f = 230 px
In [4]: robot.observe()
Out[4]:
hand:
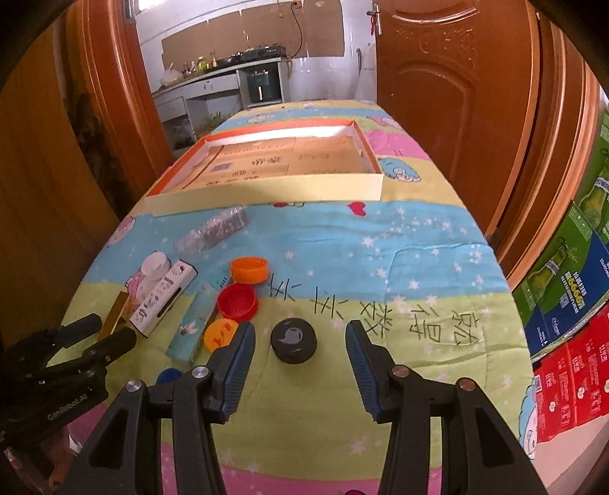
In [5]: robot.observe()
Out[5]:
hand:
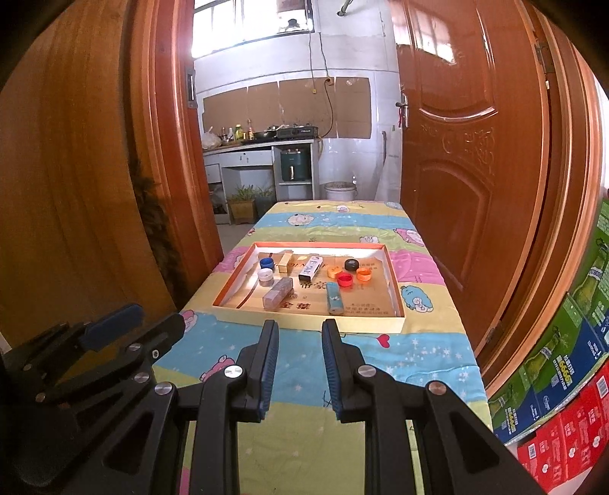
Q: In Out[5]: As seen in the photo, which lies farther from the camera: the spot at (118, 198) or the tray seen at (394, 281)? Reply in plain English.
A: Of the spot at (118, 198) and the tray seen at (394, 281), the one sitting further away is the tray seen at (394, 281).
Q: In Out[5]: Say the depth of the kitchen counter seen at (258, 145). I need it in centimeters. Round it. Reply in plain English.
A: By my estimate, the kitchen counter seen at (258, 145) is 171 cm from the camera.
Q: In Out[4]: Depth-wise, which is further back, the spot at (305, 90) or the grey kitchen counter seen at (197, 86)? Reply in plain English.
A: For the spot at (305, 90) versus the grey kitchen counter seen at (197, 86), the deeper object is the spot at (305, 90).
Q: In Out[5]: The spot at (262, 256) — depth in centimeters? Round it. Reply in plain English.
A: The spot at (262, 256) lies at roughly 54 cm from the camera.
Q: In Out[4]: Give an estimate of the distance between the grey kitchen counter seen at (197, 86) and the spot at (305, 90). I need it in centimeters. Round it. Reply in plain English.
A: The straight-line distance between the grey kitchen counter seen at (197, 86) and the spot at (305, 90) is 99 cm.
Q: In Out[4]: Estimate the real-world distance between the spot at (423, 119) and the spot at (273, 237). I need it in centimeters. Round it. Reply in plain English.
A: Measured point to point, the spot at (423, 119) and the spot at (273, 237) are 83 cm apart.
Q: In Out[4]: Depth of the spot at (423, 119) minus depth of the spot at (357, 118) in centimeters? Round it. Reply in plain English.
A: The camera's distance to the spot at (423, 119) is greater than its distance to the spot at (357, 118) by 19 cm.
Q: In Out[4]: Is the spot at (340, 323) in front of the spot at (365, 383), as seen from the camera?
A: no
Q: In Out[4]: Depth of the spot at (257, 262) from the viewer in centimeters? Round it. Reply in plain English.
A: The image puts the spot at (257, 262) at a depth of 19 cm.
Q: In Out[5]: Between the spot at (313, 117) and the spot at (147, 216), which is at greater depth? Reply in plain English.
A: Of the spot at (313, 117) and the spot at (147, 216), the one sitting further away is the spot at (313, 117).
